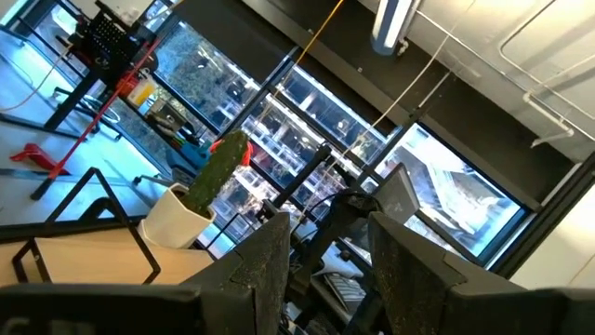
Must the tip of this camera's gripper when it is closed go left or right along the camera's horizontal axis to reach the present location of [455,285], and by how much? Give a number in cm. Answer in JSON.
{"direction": "right", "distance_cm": 2.0}

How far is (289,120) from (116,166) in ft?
5.704

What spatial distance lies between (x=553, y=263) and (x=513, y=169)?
953mm

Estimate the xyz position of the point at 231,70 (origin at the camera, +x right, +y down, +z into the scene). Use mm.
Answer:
(-779, -1127, 3376)

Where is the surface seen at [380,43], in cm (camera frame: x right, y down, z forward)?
(65.8, -104.2, 245.4)

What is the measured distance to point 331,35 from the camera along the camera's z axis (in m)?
3.212

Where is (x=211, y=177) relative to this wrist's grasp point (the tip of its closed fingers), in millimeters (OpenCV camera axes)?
(-216, -3, 589)

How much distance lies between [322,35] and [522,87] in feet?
6.426

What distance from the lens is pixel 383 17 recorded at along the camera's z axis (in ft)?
7.136

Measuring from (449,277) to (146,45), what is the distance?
2.361 m

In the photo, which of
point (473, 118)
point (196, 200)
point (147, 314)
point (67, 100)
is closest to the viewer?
point (147, 314)

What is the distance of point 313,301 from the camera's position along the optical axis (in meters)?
1.150

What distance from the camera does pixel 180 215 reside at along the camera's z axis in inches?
26.31

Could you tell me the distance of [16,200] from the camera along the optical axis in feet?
5.030

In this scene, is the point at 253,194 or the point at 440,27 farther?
the point at 253,194

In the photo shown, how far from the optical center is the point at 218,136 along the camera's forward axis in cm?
336.9

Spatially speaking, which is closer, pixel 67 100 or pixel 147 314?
pixel 147 314

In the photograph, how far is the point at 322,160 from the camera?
1.398 metres

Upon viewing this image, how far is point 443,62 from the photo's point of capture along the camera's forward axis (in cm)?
305.9

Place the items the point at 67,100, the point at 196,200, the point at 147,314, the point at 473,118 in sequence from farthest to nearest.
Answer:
the point at 473,118 → the point at 67,100 → the point at 196,200 → the point at 147,314

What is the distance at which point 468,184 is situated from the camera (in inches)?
125.66

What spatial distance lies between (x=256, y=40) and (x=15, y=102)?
2.197m

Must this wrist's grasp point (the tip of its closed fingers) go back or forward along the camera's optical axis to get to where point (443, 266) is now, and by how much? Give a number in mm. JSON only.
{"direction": "back", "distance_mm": 44}

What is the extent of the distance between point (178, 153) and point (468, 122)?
9.126ft

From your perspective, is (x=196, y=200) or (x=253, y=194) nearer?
(x=196, y=200)

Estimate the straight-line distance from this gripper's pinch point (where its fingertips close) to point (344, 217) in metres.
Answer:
0.699

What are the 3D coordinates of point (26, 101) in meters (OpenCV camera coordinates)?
(-2.127, -0.533, 2.313)
